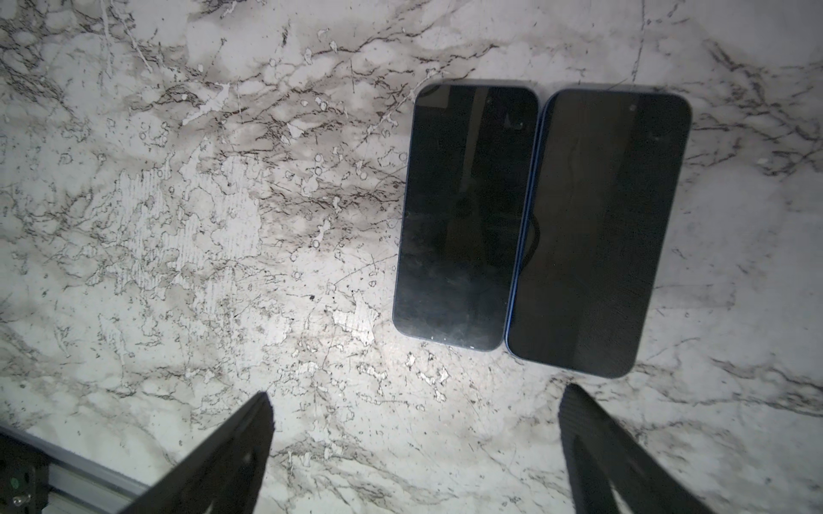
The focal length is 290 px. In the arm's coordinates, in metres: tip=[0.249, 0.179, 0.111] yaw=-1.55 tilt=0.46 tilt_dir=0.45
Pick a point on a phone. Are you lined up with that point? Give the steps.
Phone: at (473, 124)
Spot straight below the gripper: (426, 323)
Error right in the picture ≈ 0.027 m
Error up in the picture ≈ 0.113 m
Picture right, in the arm's axes = (cos(yaw), sin(yaw)) = (cos(-1.55), sin(-1.55)) = (0.021, -1.000)
Picture up, in the arm's axes = (-sin(yaw), cos(yaw)) = (1.000, 0.021)
Move = error right * picture right + error up * picture up = 0.027 * (0.021, -1.000) + 0.113 * (1.000, 0.021) = (0.114, -0.025) m
Goal = tip + move = (0.249, 0.179) + (0.114, -0.025) = (0.363, 0.154) m
Distance to move = sqrt(0.114^2 + (-0.025)^2) = 0.117 m
Lined up (within 0.02 m)? 0.117 >= 0.02, so no
